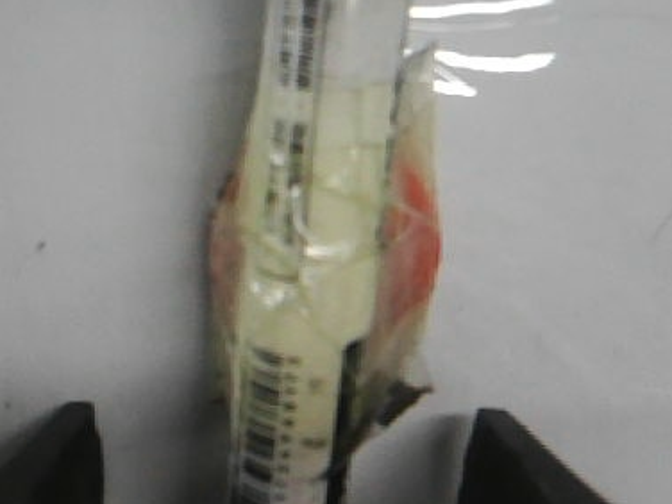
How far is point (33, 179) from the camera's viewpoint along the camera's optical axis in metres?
0.113

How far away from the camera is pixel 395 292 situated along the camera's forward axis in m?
0.106

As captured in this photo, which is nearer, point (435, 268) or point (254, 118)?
point (254, 118)

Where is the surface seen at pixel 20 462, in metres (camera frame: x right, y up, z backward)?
(-0.034, -0.022, -0.094)

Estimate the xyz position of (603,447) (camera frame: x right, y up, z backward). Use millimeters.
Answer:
(40, -29, -137)

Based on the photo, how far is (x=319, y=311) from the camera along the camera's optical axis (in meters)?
0.097

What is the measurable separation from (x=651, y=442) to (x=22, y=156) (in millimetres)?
100

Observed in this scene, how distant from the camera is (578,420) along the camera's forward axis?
13.5 cm

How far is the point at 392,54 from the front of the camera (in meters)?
0.093

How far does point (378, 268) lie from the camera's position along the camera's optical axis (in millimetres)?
99

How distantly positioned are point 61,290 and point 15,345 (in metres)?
0.010

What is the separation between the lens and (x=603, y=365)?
13.3 centimetres

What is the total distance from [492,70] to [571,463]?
0.061 metres

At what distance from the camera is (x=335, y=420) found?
10.1 cm

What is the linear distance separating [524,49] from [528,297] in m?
0.035

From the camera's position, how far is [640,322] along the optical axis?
0.432ft

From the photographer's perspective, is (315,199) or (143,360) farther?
(143,360)

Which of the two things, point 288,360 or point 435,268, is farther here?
point 435,268

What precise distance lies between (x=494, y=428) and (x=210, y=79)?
56 millimetres

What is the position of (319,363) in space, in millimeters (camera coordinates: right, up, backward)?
(-2, -12, -99)
